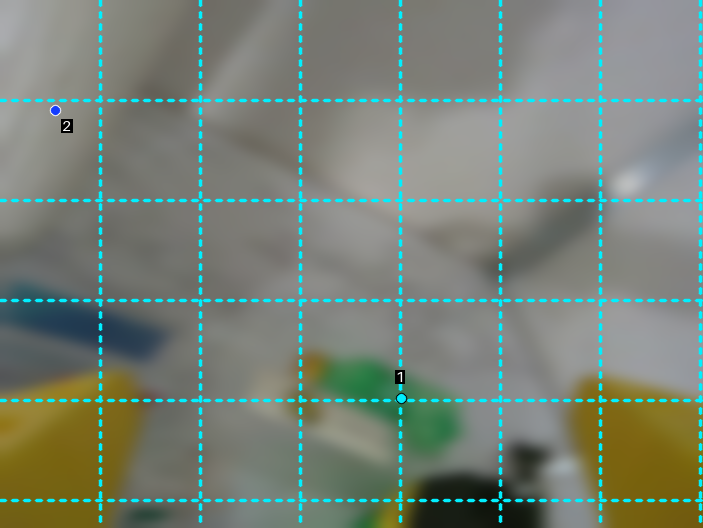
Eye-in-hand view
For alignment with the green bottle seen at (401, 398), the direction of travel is right.
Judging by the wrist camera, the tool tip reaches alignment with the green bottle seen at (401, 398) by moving down.
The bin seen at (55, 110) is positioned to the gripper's left.
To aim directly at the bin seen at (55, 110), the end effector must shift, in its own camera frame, up.
